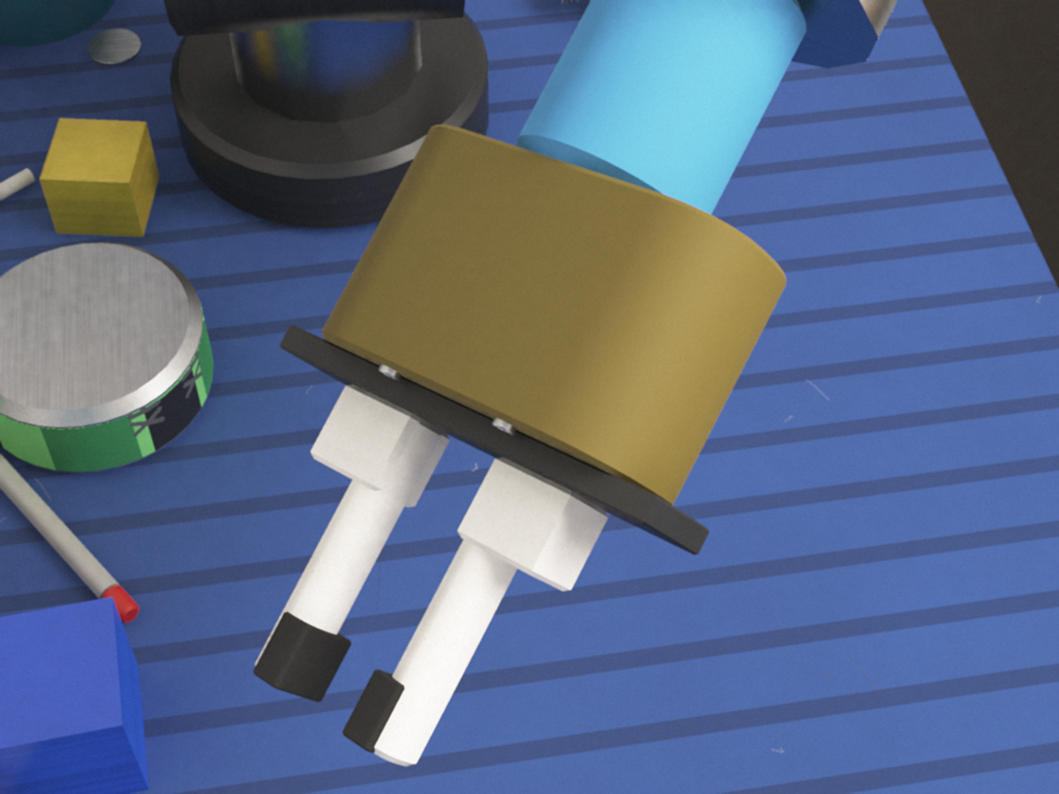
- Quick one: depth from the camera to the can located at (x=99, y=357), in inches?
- 22.8 inches
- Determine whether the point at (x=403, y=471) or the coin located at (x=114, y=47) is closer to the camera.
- The point at (x=403, y=471)
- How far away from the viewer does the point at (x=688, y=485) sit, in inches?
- 23.3 inches
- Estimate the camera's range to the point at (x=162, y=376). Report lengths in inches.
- 22.7 inches
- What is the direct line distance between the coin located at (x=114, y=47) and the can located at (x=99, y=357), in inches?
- 8.1 inches
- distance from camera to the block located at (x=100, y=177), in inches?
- 25.1 inches
